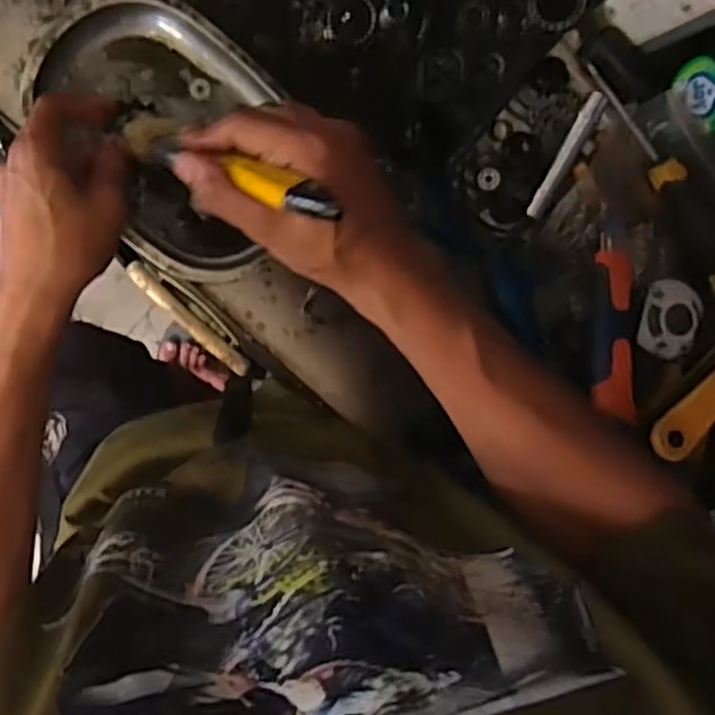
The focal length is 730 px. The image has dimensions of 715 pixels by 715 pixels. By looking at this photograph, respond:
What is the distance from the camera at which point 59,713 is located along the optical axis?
252mm

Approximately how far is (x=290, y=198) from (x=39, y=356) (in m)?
0.161

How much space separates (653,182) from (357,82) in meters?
0.243

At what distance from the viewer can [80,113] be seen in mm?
418

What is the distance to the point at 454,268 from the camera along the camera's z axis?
1.895ft

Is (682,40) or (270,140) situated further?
(682,40)

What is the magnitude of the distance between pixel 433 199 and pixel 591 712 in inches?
15.62

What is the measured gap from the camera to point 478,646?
10.18 inches

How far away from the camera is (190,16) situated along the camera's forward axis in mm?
483

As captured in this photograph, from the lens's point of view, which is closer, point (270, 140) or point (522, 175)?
point (270, 140)

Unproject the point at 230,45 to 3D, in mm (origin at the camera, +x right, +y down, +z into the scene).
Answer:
(-92, -225, 491)

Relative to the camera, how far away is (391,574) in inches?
12.08

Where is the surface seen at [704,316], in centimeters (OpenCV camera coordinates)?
(26.9, -3.7, 61.7)

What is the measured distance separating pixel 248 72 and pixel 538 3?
0.761 ft

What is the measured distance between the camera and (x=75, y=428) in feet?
2.138

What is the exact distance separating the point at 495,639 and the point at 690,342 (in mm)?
431

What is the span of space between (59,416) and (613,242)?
0.502 meters

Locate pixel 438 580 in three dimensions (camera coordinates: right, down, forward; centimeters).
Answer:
(2.9, 8.6, 30.5)

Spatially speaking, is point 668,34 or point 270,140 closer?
point 270,140

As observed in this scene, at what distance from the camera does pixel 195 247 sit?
657mm

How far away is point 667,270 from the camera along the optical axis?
0.625 metres
